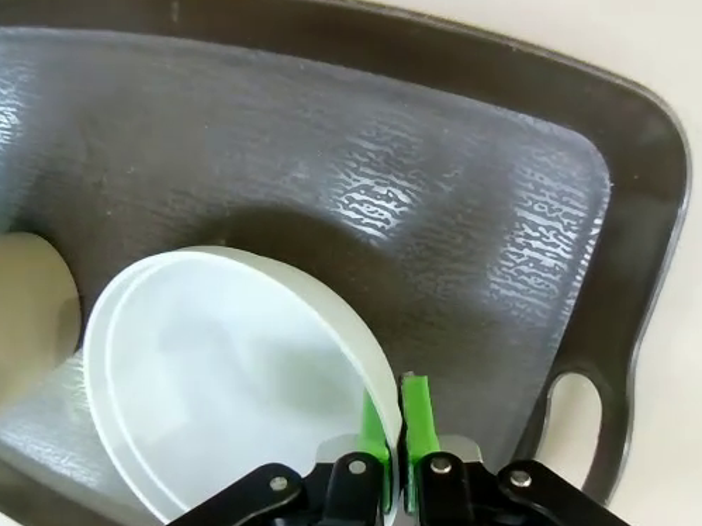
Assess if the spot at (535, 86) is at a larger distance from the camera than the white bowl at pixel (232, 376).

no

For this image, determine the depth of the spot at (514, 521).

9 centimeters

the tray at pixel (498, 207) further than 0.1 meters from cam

yes

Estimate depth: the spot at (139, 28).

17 centimeters

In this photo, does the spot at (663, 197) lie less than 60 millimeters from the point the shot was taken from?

no

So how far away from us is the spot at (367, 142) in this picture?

17 centimeters

